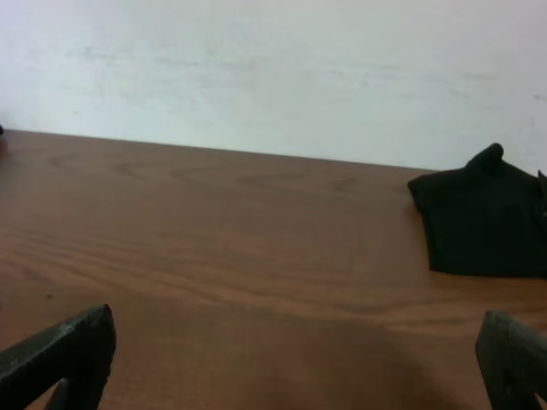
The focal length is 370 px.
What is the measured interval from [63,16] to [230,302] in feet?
1.778

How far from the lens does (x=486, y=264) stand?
36.5cm

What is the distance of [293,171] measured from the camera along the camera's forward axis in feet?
1.892

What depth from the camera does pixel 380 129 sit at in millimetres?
576

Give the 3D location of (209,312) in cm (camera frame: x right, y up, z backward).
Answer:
(-5.6, -9.4, -32.7)

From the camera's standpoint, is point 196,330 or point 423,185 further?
point 423,185

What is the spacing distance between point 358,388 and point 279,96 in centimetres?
44.4

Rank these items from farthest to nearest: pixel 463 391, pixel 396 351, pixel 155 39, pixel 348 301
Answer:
pixel 155 39
pixel 348 301
pixel 396 351
pixel 463 391

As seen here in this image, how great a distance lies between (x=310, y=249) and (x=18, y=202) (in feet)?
1.235

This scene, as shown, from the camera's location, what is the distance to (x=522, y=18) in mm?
466

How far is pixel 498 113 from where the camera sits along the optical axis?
52.9cm

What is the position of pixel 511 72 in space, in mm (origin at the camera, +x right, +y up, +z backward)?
(337, 188, -499)

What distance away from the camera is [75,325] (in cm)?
8.5

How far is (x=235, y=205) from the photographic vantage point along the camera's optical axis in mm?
485

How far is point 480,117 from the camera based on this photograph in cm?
53.7

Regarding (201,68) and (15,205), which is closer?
(15,205)

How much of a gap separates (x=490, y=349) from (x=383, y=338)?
234 millimetres

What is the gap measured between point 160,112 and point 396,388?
1.809 ft

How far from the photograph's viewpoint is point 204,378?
272mm

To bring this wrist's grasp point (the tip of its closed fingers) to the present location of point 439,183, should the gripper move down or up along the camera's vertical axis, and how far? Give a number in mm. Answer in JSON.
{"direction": "up", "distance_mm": 62}

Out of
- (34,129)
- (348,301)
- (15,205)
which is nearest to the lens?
(348,301)

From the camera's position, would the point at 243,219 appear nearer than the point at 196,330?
No

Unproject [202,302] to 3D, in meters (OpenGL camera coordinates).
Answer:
(-0.064, -0.088, -0.338)

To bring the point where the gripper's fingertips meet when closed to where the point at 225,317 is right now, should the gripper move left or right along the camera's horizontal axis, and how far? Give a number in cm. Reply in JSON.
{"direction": "left", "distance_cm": 4.7}

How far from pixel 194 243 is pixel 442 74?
16.46 inches

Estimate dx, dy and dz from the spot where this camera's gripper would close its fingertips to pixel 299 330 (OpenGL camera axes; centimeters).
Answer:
(1.6, -7.1, -21.5)

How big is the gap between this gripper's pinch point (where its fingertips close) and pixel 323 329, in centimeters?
23.0
